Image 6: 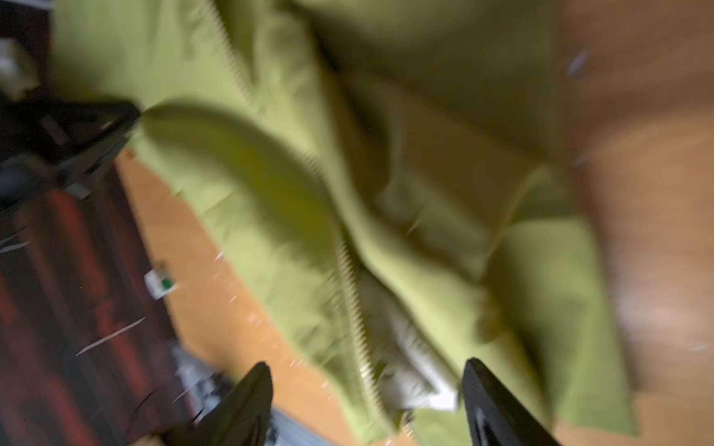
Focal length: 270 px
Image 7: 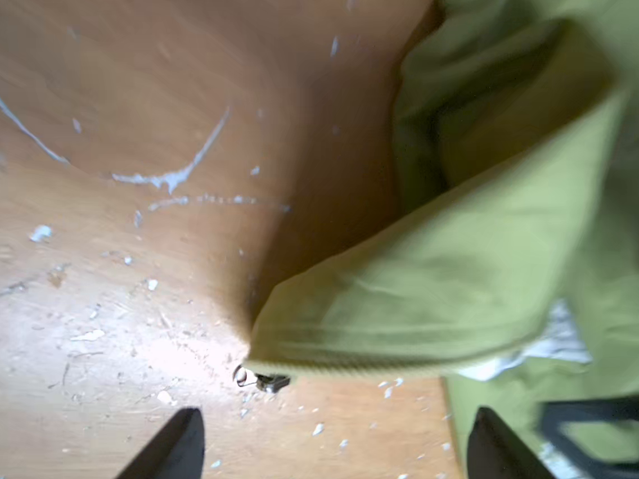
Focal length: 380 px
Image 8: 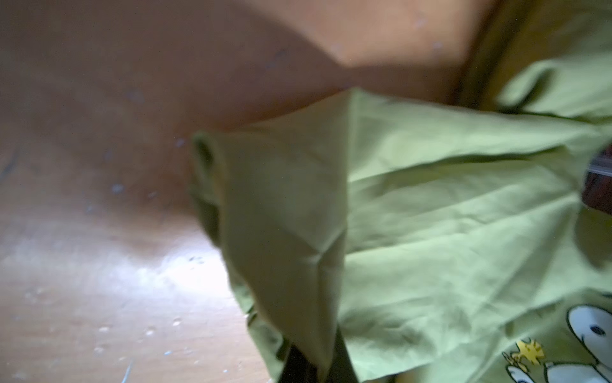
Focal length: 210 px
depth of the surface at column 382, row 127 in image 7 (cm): 21.4
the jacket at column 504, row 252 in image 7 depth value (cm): 15.1
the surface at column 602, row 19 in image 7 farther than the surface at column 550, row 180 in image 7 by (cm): 9.2
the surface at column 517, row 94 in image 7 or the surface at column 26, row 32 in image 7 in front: surface at column 26, row 32 in image 7
